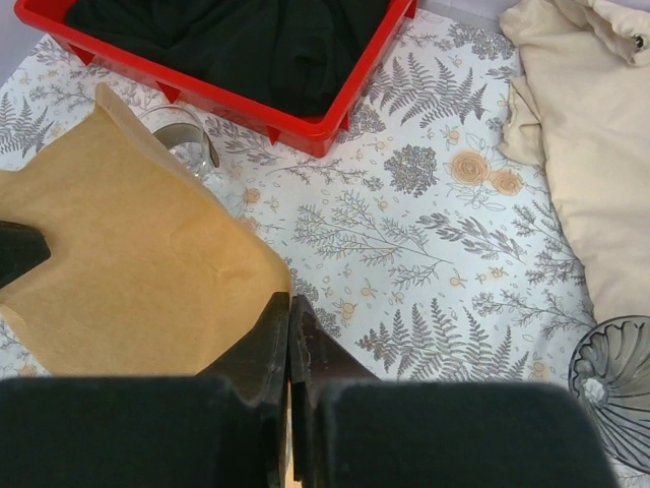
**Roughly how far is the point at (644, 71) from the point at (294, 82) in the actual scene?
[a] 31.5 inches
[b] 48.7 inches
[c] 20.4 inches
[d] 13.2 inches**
d

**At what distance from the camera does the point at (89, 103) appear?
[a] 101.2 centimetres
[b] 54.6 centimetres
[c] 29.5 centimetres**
b

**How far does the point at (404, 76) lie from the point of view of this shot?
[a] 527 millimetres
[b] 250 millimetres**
a

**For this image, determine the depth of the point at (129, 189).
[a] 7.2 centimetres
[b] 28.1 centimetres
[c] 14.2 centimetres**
c

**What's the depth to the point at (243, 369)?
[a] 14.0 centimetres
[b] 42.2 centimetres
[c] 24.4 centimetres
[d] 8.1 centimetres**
d

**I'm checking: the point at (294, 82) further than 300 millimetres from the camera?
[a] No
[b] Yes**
b

